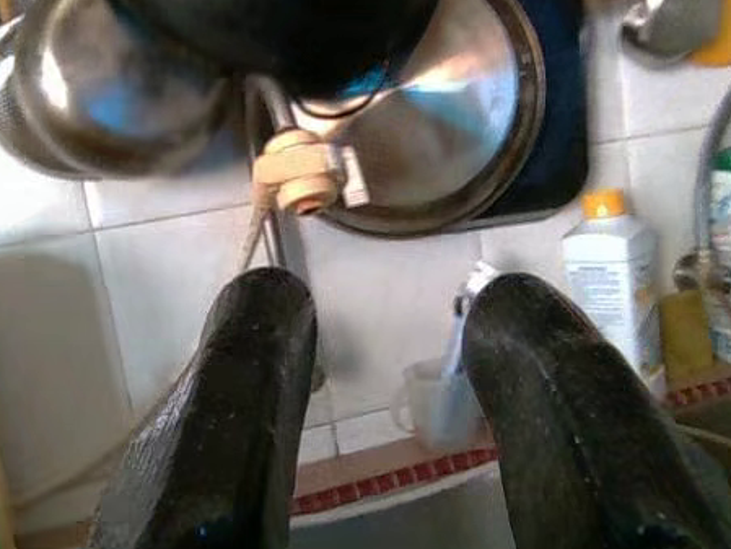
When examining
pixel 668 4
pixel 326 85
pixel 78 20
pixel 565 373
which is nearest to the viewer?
pixel 565 373

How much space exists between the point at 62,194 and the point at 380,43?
31.2 centimetres

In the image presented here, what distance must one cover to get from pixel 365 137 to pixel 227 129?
0.130 m

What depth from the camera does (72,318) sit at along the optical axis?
23.28 inches

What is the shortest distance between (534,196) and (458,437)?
250mm

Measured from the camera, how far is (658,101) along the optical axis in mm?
741

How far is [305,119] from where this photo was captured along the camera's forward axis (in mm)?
573

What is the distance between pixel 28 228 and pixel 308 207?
28.9 cm

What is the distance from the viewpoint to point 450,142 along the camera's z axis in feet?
1.941

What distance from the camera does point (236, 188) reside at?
2.034 ft

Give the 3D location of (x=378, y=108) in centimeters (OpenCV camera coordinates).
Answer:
(1.1, -14.8, 58.0)

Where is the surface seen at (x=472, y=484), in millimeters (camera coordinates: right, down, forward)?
(98, 193, 615)

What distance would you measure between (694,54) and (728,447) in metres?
0.423

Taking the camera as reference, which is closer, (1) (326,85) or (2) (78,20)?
(2) (78,20)

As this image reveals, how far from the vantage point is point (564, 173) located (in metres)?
0.666

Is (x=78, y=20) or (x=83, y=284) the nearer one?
(x=78, y=20)

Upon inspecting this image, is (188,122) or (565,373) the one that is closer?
(565,373)

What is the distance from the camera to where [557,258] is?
0.722 metres

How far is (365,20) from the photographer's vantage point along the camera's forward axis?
50.5cm

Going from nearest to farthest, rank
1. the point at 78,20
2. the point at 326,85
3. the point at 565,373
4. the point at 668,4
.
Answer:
the point at 565,373, the point at 78,20, the point at 326,85, the point at 668,4

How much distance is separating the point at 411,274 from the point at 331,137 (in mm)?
174

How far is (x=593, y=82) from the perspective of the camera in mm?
716

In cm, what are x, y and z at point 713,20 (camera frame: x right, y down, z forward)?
(35.6, -26.0, 67.4)
